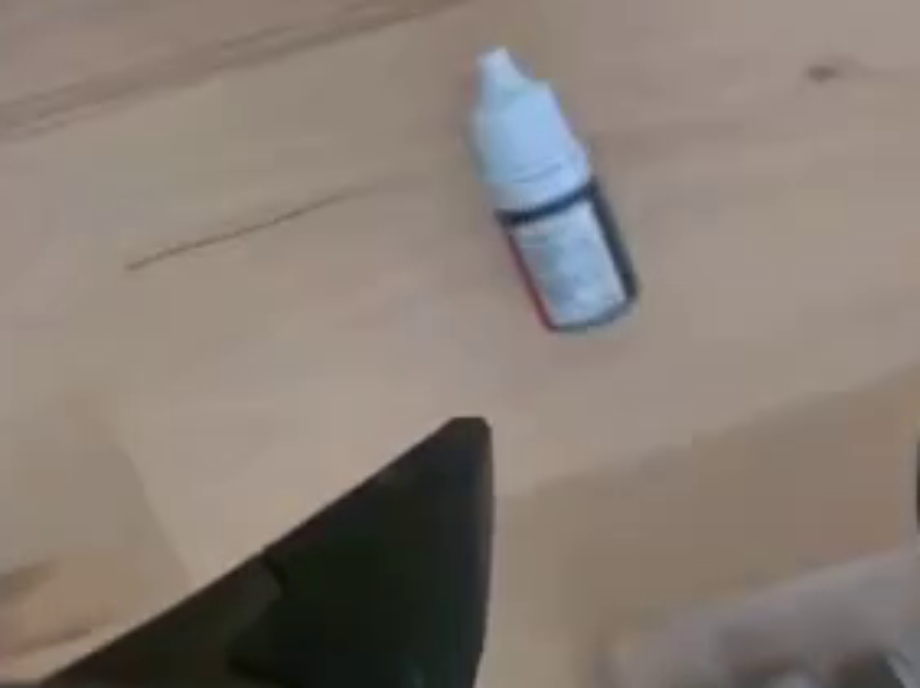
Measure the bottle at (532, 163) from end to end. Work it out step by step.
Physical span ≈ 4.9 cm
Opposite edges: (486, 53), (600, 324)
Span in the image = √((600 - 486)² + (324 - 53)²) = 294 px
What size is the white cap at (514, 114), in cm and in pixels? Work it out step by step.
Physical span ≈ 2.6 cm
Opposite edges: (492, 54), (547, 201)
Span in the image = √((547 - 492)² + (201 - 54)²) = 157 px
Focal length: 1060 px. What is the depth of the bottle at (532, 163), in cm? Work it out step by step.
Distance from the camera = focal length × physical span / span in the image = 1060 × 4.9 / 294 = 17.7 cm
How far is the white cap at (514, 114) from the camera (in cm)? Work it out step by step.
Distance from the camera = focal length × physical span / span in the image = 1060 × 2.6 / 157 = 17.6 cm
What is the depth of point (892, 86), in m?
0.196
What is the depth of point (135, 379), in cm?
19.0
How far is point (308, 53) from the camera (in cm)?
17.5
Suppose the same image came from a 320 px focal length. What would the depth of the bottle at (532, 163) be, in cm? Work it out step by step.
Distance from the camera = focal length × physical span / span in the image = 320 × 4.9 / 294 = 5.3 cm
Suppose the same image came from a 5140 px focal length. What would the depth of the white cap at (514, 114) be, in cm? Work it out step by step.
Distance from the camera = focal length × physical span / span in the image = 5140 × 2.6 / 157 = 85.1 cm
